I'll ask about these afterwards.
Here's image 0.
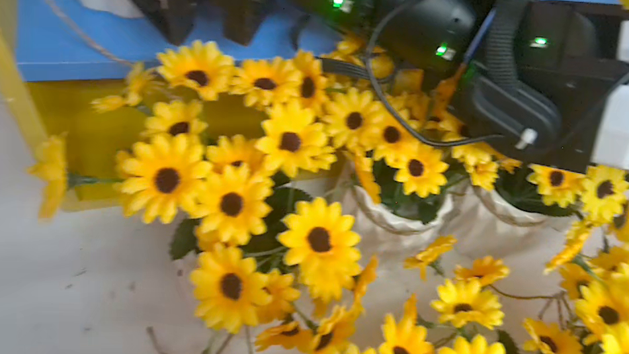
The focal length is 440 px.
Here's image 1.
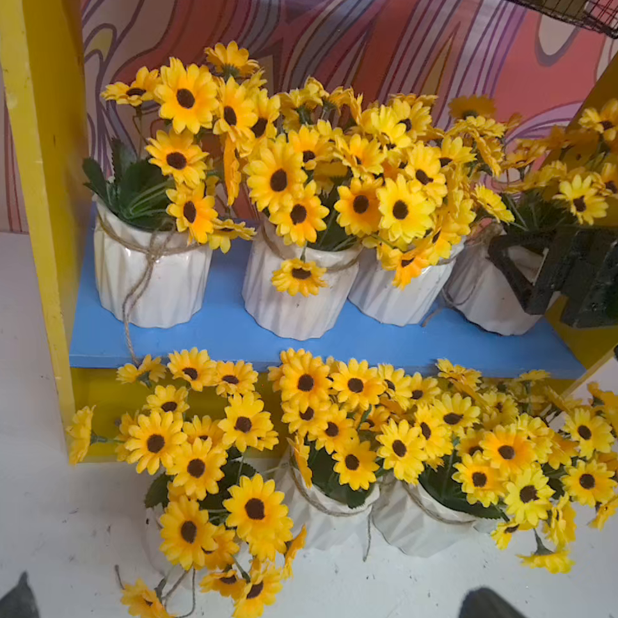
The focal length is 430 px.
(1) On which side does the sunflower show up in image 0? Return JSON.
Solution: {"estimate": "left"}
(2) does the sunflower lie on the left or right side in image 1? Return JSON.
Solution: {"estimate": "left"}
